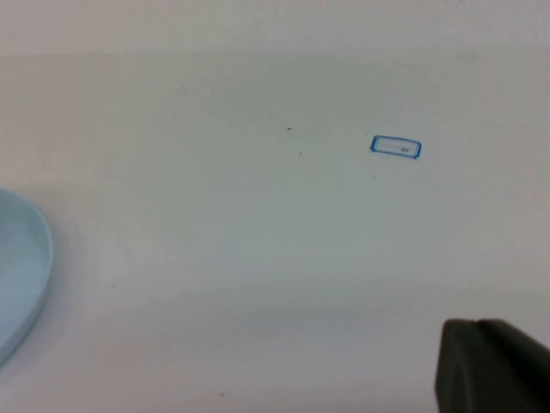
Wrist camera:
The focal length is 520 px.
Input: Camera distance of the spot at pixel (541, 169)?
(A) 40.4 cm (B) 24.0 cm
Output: A
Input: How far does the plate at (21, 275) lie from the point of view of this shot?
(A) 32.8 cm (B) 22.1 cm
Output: A
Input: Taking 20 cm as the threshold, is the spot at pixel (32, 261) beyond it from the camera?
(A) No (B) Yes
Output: B
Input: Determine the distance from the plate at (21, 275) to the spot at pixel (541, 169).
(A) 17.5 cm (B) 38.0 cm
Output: B
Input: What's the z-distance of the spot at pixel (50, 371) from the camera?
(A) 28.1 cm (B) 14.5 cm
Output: A
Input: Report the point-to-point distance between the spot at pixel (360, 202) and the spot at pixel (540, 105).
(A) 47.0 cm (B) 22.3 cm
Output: B
